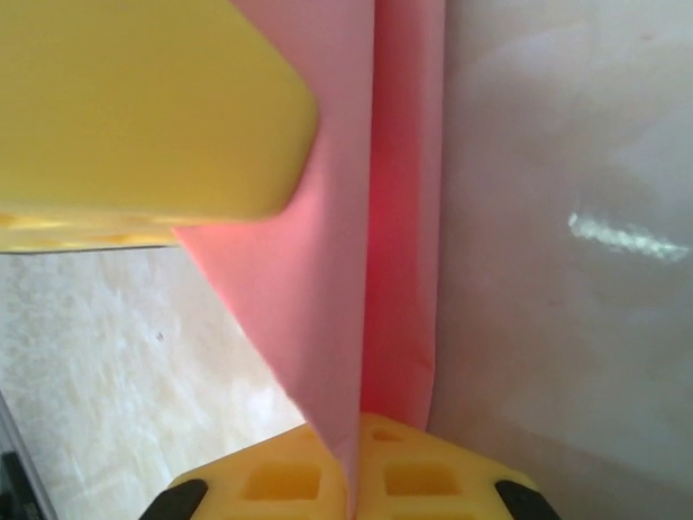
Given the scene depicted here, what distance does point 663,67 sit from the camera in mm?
63

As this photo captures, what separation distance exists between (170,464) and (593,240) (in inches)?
6.84

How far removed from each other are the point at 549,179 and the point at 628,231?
0.049ft

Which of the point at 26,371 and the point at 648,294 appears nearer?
the point at 648,294

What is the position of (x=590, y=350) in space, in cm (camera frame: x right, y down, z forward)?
(4.0, 1.5, 7.1)

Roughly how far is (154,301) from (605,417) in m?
0.16

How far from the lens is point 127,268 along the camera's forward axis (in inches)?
7.75

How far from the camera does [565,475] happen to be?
0.07m

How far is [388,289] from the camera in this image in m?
0.09

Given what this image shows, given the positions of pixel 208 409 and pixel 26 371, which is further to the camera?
pixel 26 371

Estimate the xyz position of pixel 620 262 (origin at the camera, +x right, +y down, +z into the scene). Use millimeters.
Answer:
(43, 0, 68)

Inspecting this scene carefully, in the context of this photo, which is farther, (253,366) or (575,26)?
(253,366)

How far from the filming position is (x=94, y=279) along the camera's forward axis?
0.23m

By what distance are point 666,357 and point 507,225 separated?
0.03 meters

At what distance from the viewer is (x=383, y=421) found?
0.08 meters

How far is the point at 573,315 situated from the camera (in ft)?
0.24

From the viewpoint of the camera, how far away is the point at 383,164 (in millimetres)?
85

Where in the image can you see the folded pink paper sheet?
(330, 284)
